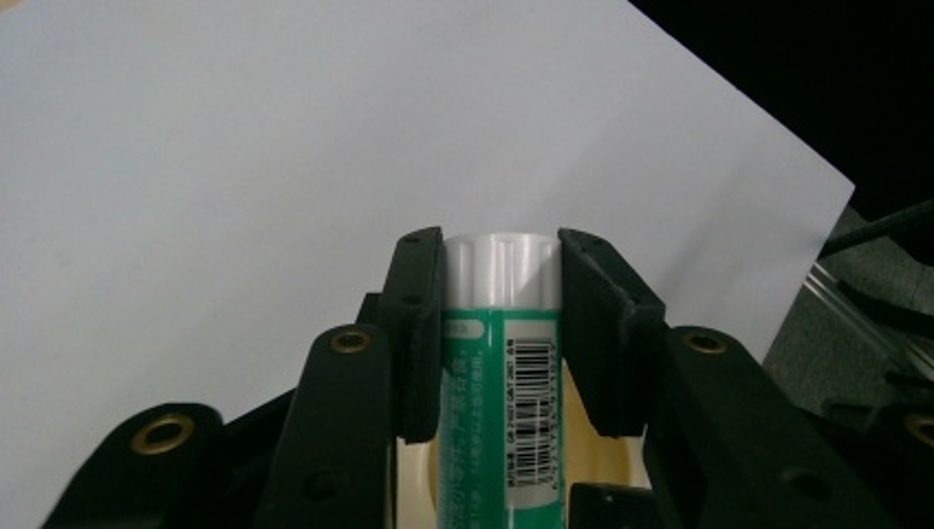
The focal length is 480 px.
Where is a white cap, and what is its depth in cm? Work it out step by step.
Position in the image: (503, 265)
Edge pixels: (448, 271), (560, 271)
Size in pixels = 560 − 448 = 112 px
Physical size ≈ 2.2 cm
Distance from the camera = focal length × physical size ÷ size in pixels = 480 × 2.2 ÷ 112 = 9.4 cm
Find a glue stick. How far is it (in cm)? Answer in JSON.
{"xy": [501, 435], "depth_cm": 8.1}
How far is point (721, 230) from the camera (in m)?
0.352
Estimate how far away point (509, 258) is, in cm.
9.0
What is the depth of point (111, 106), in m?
0.275
